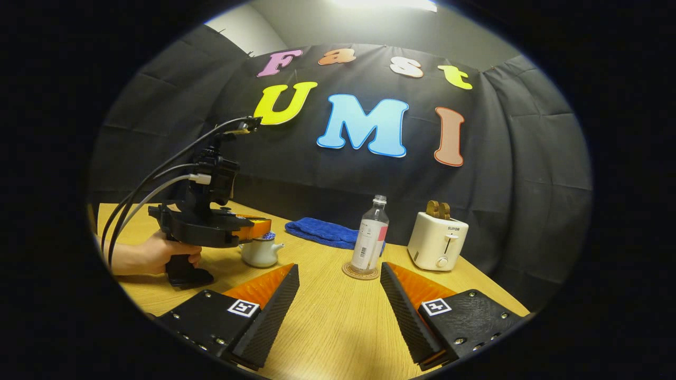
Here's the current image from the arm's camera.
<question>I'd like to know the width of the bottle.</question>
<answer>5 cm</answer>
<question>Depth of the toaster from the viewer?</question>
<answer>35 cm</answer>
<question>Which has the larger depth value, the bottle or the small white teapot?</question>
<answer>the bottle</answer>
